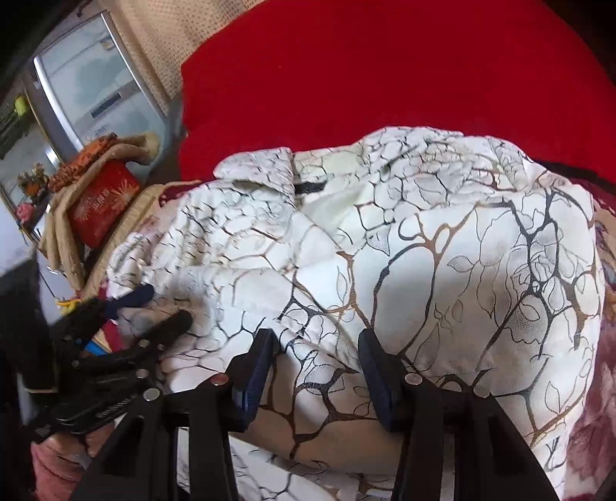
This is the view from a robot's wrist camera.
[request] At what distance from the camera does the surface at x=165, y=357 appear? (Unit: centimeters)
[reply] 13.4 centimetres
[request] quick q: the surface at x=182, y=113 under 100 centimetres from the cam?
[reply] Yes
[request] Estimate the camera's range to the surface at x=173, y=135. (Unit: centimeters)
[reply] 78.6 centimetres
[request] dist the surface at x=162, y=133 to the surface at x=173, y=135? (Unit: centimeters)
[reply] 18.6 centimetres
